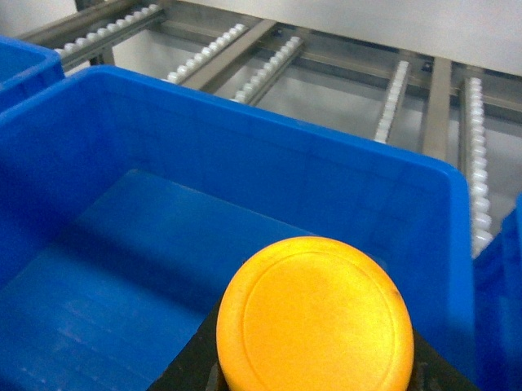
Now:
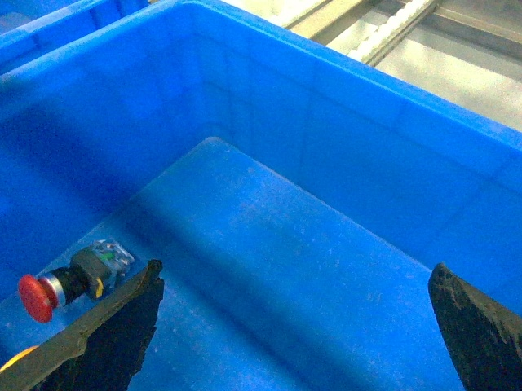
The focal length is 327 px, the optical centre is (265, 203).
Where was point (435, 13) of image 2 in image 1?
[302, 57]
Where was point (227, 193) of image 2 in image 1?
[151, 208]
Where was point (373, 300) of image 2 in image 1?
hidden
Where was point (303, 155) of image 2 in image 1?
[202, 167]
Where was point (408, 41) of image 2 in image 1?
[287, 79]
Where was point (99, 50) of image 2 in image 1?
[33, 111]
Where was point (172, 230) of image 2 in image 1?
[109, 243]
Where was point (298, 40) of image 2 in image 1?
[177, 87]
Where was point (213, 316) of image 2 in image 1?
[152, 297]
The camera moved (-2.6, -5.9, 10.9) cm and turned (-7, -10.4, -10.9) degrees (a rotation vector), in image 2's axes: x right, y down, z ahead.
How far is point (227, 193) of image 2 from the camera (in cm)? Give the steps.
In image 1: (151, 208)
Lens distortion: small
With the camera's turn undone = (151, 208) rotated by (7, 10.4, 10.9) degrees = (218, 153)
Disparity in y = 153 − 193 = -40 px
Pixels from centre = 153 − 203 = -50 px
Depth = (focal length × move down − pixels from centre × move ahead) ÷ disparity = (327 × (-5.9) − (-50) × 10.9) ÷ (-40) = (-1929.3 − (-545)) ÷ (-40) = -1384.3 ÷ (-40) = 34.6 cm
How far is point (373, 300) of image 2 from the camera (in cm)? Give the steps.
In image 1: hidden, so can't triangulate
Depth by eye ≈ 29.1 cm
